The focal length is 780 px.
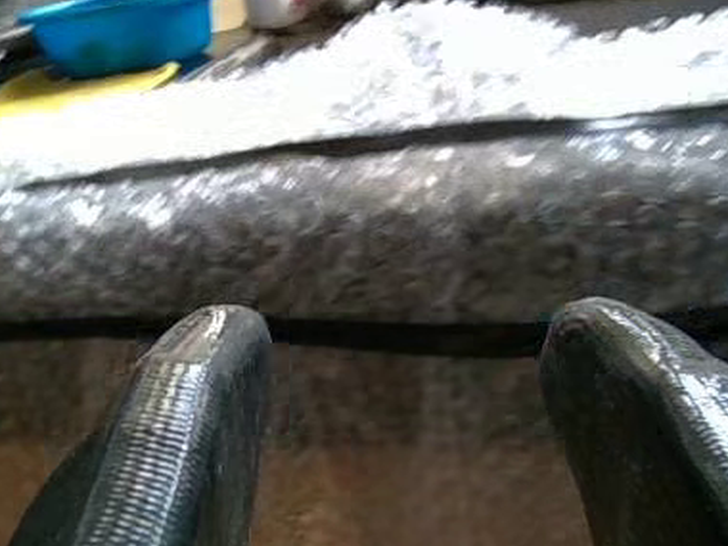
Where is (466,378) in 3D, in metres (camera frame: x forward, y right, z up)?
(0.250, 0.033, -0.034)

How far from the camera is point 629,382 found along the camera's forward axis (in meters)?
0.078

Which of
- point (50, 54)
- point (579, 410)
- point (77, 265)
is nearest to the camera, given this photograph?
point (579, 410)

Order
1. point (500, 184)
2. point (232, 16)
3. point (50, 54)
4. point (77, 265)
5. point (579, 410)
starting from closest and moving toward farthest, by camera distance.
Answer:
1. point (579, 410)
2. point (500, 184)
3. point (77, 265)
4. point (50, 54)
5. point (232, 16)

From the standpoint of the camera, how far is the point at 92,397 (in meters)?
0.291

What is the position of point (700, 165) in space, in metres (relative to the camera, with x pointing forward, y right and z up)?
(0.222, 0.096, 0.031)

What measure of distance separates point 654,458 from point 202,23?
24.26 inches

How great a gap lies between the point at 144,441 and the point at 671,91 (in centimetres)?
22.0

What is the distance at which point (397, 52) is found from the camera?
11.03 inches

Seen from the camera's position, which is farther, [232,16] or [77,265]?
[232,16]

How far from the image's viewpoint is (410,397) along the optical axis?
0.837 ft

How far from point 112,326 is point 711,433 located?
24.4 cm

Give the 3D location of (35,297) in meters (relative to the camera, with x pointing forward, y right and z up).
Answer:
(0.280, -0.119, -0.009)

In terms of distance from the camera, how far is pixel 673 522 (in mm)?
68

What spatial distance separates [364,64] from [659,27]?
106 mm

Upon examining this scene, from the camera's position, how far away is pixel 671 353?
0.078m

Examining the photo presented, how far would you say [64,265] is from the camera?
27.3 centimetres

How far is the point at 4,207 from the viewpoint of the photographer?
286 millimetres

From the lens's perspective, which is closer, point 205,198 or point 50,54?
point 205,198

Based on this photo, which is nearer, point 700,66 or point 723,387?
point 723,387

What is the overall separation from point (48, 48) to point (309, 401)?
458mm

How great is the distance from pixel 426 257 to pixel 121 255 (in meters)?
0.106

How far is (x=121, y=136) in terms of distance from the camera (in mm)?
307
